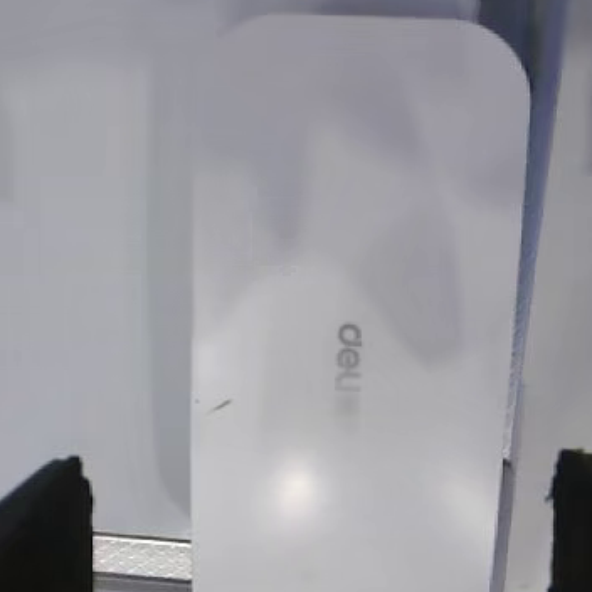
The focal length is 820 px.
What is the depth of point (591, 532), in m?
0.10
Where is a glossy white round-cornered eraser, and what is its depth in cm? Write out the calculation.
Pixel: (360, 145)
Endpoints: (193, 328), (508, 350)
Size in pixels = √((508 − 193)² + (350 − 328)²) = 316 px
True size ≈ 6.1 cm
Depth = focal length × true size / size in pixels = 820 × 6.1 / 316 = 15.8 cm
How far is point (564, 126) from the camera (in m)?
0.19
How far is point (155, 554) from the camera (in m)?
0.20
